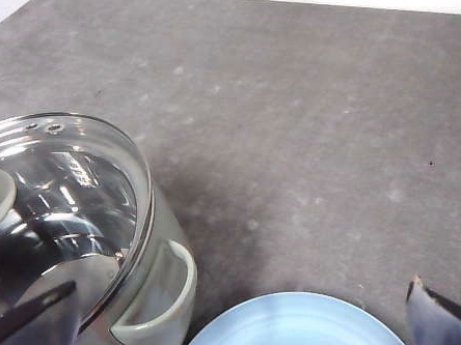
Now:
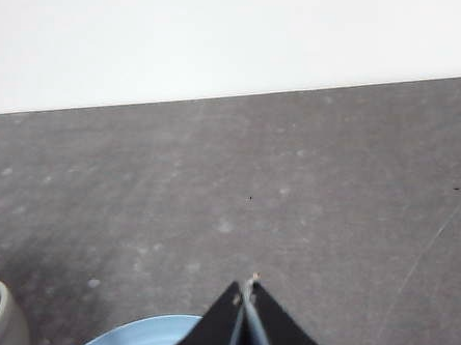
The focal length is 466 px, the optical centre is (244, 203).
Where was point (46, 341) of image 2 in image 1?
[206, 275]
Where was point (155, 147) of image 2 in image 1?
[329, 70]
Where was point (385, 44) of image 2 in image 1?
out of view
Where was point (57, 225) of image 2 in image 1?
[222, 148]
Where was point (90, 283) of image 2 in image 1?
[249, 224]
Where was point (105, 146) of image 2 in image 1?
[276, 57]
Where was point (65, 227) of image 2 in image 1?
[230, 152]
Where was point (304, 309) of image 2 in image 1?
out of view
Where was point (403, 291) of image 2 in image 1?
out of view
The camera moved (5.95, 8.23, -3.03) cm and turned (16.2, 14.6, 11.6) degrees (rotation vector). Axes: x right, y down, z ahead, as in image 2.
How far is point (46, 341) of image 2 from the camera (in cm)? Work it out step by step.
Same point in image 1: (206, 275)
Lens distortion: small
With the camera's turn undone = (206, 275) rotated by (-16.2, -14.6, -11.6) degrees = (104, 449)
Disparity in y = 449 − 341 = 108 px
Pixels from centre = 449 − 203 = 246 px
Depth = (focal length × move down − pixels from centre × move ahead) / disparity = (466 × 8.23 − 246 × (-3.03)) / 108 = (3835.18 − (-745.38)) / 108 = 4580.56 / 108 = 42.4 cm
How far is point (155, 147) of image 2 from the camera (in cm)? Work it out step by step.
Same point in image 1: (329, 70)
Lens distortion: small
With the camera's turn undone = (329, 70) rotated by (-16.2, -14.6, -11.6) degrees = (194, 204)
Disparity in y = 204 − 147 = 57 px
Pixels from centre = 204 − 203 = 1 px
Depth = (focal length × move down − pixels from centre × move ahead) / disparity = (466 × 8.23 − 1 × (-3.03)) / 57 = (3835.18 − (-3.03)) / 57 = 3838.21 / 57 = 67.3 cm
